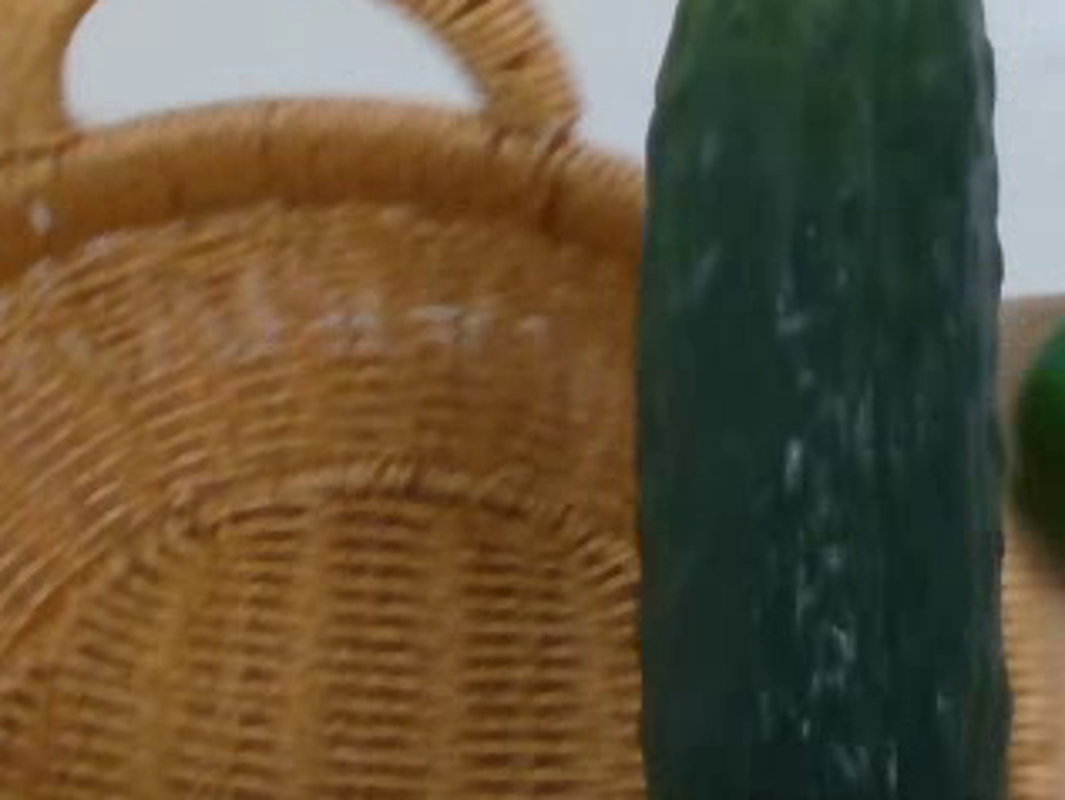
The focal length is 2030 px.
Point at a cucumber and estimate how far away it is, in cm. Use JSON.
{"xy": [821, 448], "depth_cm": 18.8}
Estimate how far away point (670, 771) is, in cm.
19.5
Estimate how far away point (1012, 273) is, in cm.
42.4
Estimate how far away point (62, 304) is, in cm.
39.3
